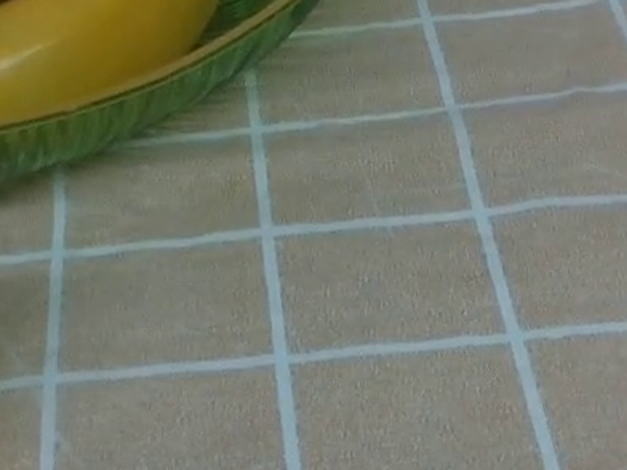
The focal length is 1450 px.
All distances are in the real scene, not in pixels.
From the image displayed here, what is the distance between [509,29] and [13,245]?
14.0 cm

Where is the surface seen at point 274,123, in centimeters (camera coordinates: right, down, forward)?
(-1.0, -2.7, 35.5)

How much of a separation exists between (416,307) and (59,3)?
111 millimetres

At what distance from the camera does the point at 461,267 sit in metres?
0.316

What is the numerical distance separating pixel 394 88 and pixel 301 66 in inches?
1.01

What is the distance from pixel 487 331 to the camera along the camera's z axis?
11.87 inches

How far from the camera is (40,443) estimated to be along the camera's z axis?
0.284 m

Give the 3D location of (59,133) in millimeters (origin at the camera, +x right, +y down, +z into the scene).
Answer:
(-55, -22, 311)

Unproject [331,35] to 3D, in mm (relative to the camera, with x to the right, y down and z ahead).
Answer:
(5, -52, 382)

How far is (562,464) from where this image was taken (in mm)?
276

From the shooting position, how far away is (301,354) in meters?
0.299

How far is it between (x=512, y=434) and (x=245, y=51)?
0.352 ft

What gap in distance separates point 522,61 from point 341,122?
0.163 feet

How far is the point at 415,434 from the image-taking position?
0.282 meters

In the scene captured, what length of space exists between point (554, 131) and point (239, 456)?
0.119 metres

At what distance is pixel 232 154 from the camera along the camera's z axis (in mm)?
347

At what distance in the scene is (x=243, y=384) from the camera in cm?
29.4

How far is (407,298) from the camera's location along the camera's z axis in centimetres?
31.0
